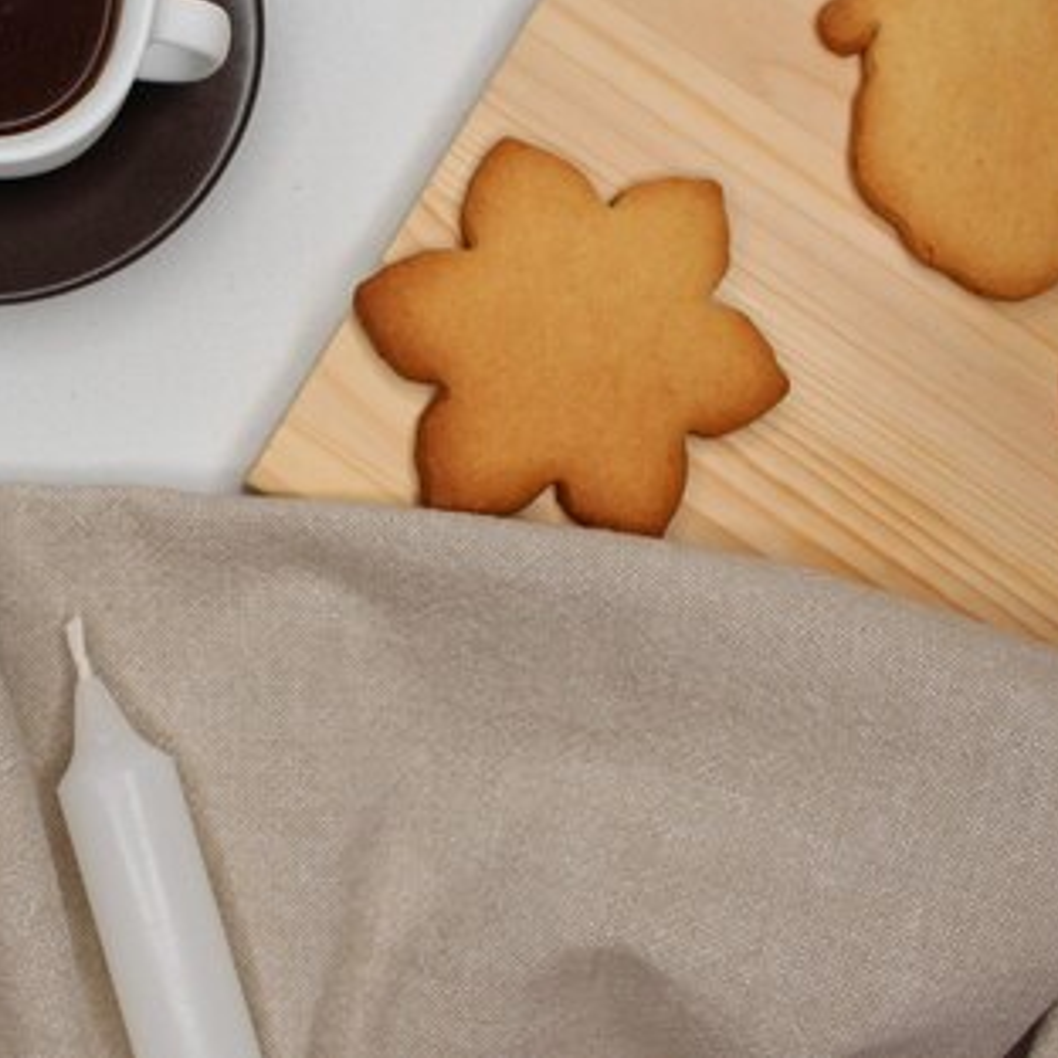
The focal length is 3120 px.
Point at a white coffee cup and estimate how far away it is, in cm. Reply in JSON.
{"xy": [137, 11], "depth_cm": 64.2}
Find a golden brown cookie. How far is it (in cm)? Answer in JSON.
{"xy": [571, 344], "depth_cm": 68.1}
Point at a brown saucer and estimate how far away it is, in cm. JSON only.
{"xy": [8, 211], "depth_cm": 68.7}
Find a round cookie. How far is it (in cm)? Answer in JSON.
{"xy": [985, 103], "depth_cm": 68.7}
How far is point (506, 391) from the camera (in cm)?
68.1
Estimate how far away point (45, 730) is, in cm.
70.1
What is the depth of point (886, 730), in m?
0.67
